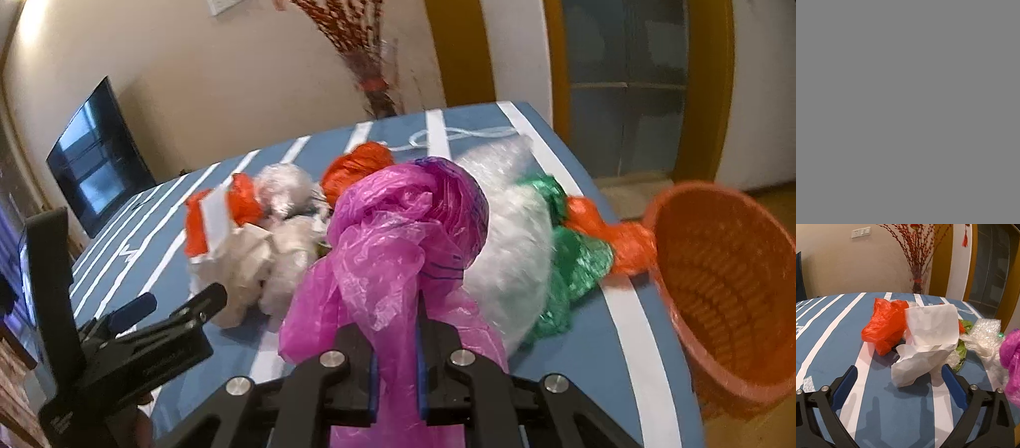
the depth at the crumpled white paper bag @ [928, 337]? Answer in a sentence. Answer: Relative to the camera, the crumpled white paper bag @ [928, 337] sits at a depth of 12.3 cm.
In the actual world, the crumpled white paper bag @ [928, 337] is how far from the orange plastic bag @ [885, 325]? Answer in a sentence. Answer: The vector from the crumpled white paper bag @ [928, 337] to the orange plastic bag @ [885, 325] has a length of 6.0 cm.
The orange plastic bag @ [885, 325] closer than 6.7 cm to the lens? Answer: Nope
Based on this photo, what's the distance between pixel [968, 373] and pixel [892, 295]? Answer in a sentence. Answer: Pixel [968, 373] and pixel [892, 295] are 41.0 cm apart.
In the actual world, pixel [897, 286] is how far from pixel [903, 372]? Answer in a sentence. Answer: As the crow flies, pixel [897, 286] to pixel [903, 372] is 87.5 cm.
Who's closer to the camera, pixel [866, 267] or pixel [918, 360]? Answer in a sentence. Answer: Of pixel [918, 360] and pixel [866, 267], the one nearer the lens is pixel [918, 360].
